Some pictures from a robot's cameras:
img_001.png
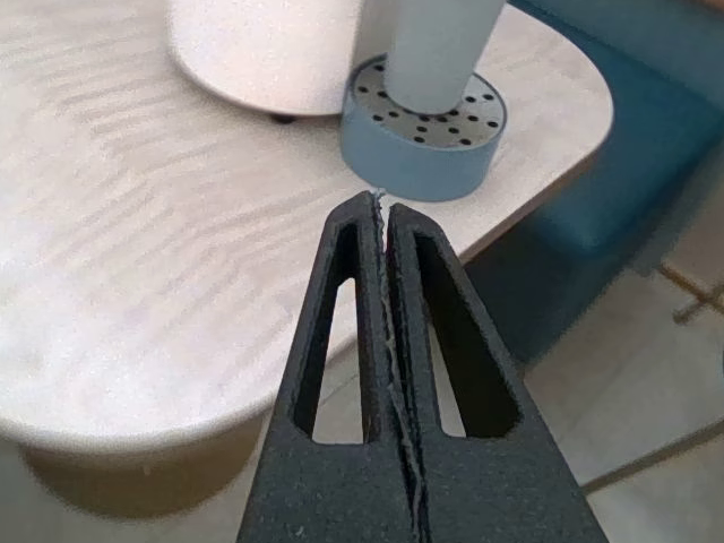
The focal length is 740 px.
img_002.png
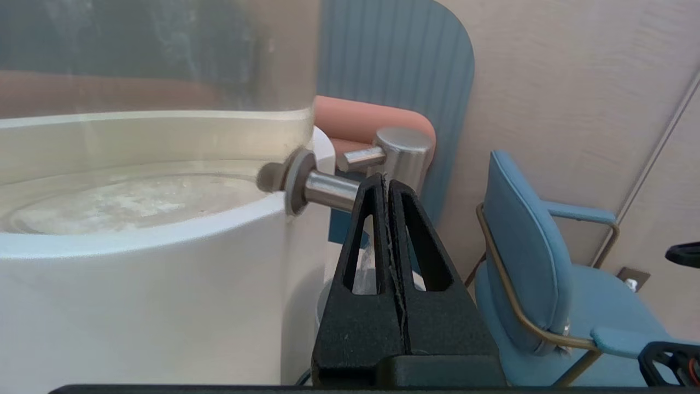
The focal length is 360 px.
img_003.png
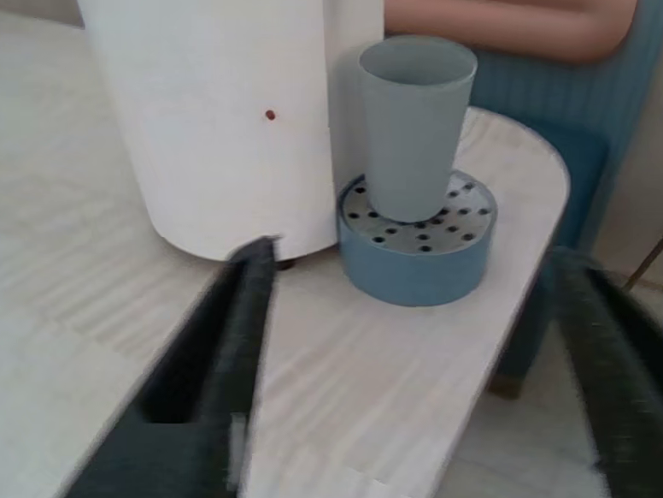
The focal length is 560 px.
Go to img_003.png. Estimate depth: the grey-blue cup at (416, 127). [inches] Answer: 14.8 in
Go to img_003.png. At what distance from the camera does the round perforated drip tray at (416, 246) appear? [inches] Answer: 15.9 in
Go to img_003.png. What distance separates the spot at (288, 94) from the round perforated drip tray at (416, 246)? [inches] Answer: 5.4 in
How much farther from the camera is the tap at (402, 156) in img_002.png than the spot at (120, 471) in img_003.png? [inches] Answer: 3.6 in
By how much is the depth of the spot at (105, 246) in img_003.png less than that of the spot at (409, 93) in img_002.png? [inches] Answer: 21.9 in
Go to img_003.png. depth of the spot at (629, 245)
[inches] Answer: 55.8 in
